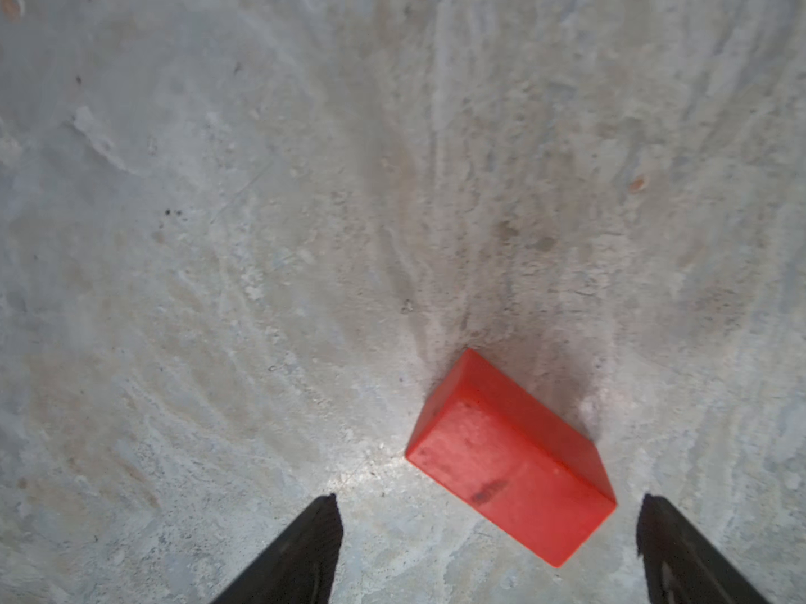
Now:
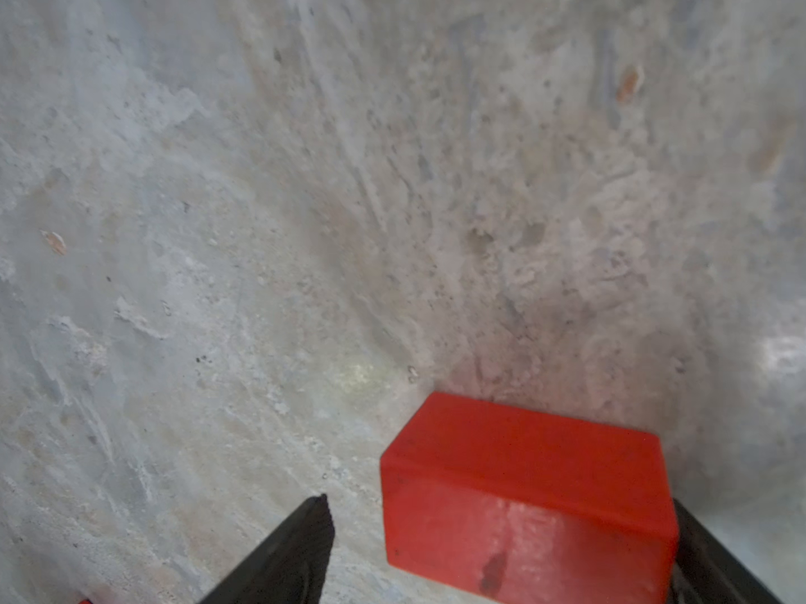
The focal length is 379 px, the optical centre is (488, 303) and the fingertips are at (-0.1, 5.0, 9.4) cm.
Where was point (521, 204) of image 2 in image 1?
[546, 221]
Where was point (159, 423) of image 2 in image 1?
[66, 257]
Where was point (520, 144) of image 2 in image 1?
[562, 183]
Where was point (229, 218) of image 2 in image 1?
[285, 104]
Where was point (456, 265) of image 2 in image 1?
[482, 240]
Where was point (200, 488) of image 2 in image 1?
[90, 342]
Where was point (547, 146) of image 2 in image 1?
[578, 193]
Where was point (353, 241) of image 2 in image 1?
[404, 183]
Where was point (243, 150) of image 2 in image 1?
[333, 59]
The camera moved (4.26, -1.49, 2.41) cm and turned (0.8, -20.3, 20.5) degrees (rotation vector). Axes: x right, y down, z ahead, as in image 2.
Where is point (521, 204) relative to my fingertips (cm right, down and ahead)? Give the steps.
Same point in image 1: (546, 221)
Lens distortion: small
Without the rotation = (546, 221) rotated by (-0.8, 20.3, -20.5) degrees = (657, 175)
Disparity in x = 657 − 521 = 136 px
Pixels from centre = 657 − 488 = 169 px
Depth = (focal length × move right − pixels from centre × move ahead) / disparity = (379 × 4.26 − 169 × 2.41) / 136 = (1614.54 − 407.29) / 136 = 1207.25 / 136 = 8.9 cm
Right of the camera ≈ 0.8 cm
Down from the camera ≈ -2.1 cm
Offset = (right, down, depth) − fingertips = (0.8, -2.1, 8.9) − (-0.1, 5.0, 9.4) = (0.9, -7.1, -0.5) cm
Between the fingers? no
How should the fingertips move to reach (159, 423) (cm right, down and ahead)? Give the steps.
Same point in image 1: (66, 257)
Lens distortion: small
Without the rotation = (66, 257) rotated by (-0.8, 20.3, -20.5) degrees = (295, 367)
Disparity in x = 295 − 159 = 136 px
Pixels from centre = 295 − 488 = -193 px
Depth = (focal length × move right − pixels from centre × move ahead) / disparity = (379 × 4.26 − (-193) × 2.41) / 136 = (1614.54 − (-465.13)) / 136 = 2079.67 / 136 = 15.3 cm
Right of the camera ≈ -13.2 cm
Down from the camera ≈ 4.5 cm
Offset = (right, down, depth) − fingertips = (-13.2, 4.5, 15.3) − (-0.1, 5.0, 9.4) = (-13.1, -0.5, 5.9) cm
Between the fingers? no
